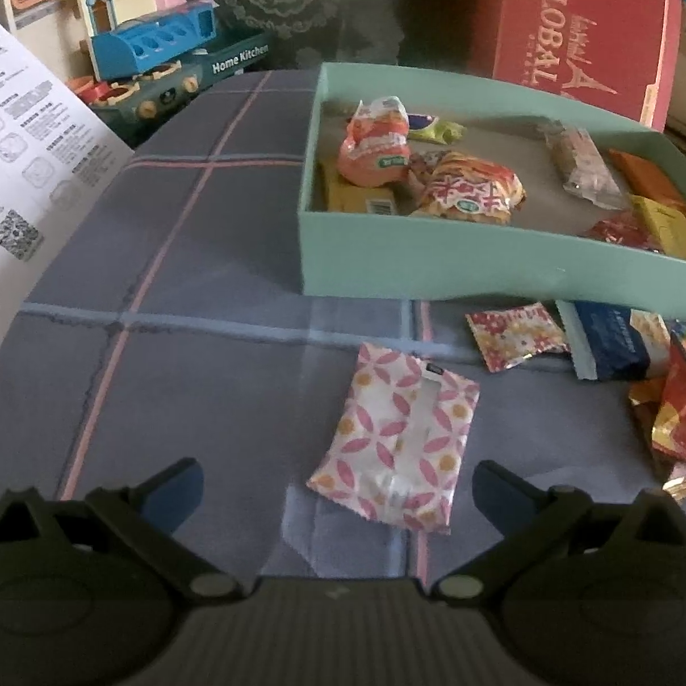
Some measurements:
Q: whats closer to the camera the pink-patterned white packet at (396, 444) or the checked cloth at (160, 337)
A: The pink-patterned white packet.
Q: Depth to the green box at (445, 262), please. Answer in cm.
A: 20.8 centimetres.
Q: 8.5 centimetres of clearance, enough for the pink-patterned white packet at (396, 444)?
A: Yes.
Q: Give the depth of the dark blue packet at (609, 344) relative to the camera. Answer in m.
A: 0.206 metres.
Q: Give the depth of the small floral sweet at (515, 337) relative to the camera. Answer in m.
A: 0.210 metres.
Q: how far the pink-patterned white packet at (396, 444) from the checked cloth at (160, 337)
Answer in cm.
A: 13.5 centimetres.
